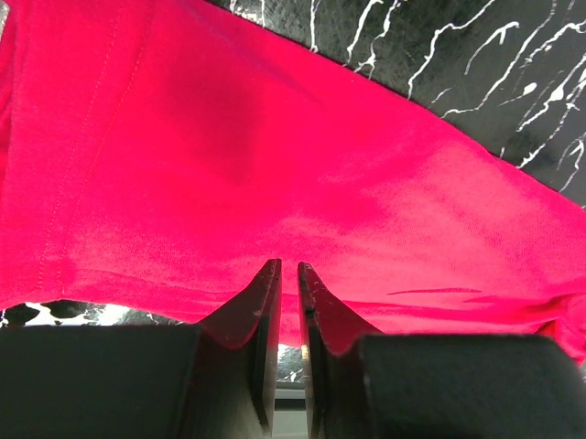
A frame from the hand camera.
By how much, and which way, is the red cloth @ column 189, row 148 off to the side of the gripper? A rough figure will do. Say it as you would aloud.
Four centimetres to the left.
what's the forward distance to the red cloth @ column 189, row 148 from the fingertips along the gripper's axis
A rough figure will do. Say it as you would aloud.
Three centimetres.
